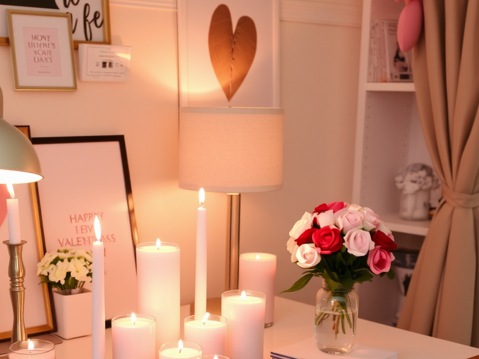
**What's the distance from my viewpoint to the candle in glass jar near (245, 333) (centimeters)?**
about 157.1 cm

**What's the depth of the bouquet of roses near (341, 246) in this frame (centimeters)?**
about 166.7 cm

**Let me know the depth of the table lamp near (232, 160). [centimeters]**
about 187.5 cm

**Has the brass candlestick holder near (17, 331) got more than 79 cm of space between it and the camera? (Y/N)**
Y

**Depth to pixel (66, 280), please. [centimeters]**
about 177.3 cm

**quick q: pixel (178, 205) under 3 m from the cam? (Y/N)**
Y

